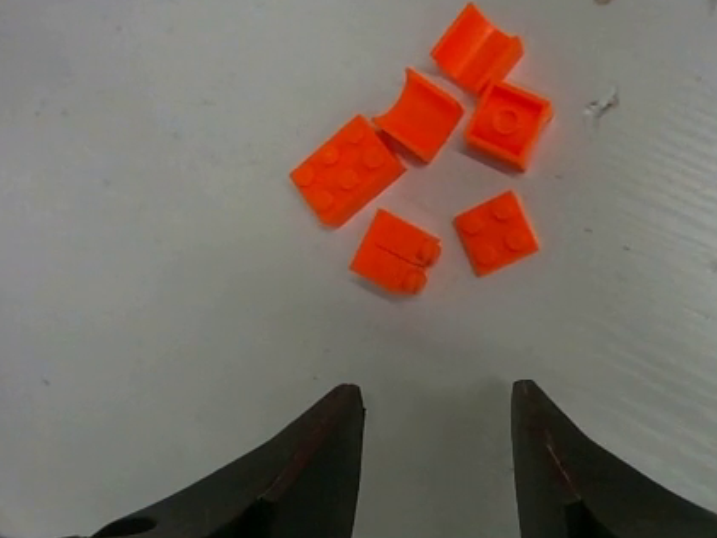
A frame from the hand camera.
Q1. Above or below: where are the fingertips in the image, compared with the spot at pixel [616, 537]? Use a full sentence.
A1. In the image, the fingertips are above the spot at pixel [616, 537].

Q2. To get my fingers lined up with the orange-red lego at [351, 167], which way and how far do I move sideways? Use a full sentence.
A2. The off-center distance of the orange-red lego at [351, 167] from the gripper centerline is 2.1 cm left.

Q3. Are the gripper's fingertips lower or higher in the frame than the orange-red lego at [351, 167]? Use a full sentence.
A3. In the frame, the gripper's fingertips appear lower than the orange-red lego at [351, 167].

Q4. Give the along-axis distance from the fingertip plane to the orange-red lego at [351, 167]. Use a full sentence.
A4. In the gripper's forward direction, the gap from the tips to the orange-red lego at [351, 167] measures 5.0 cm.

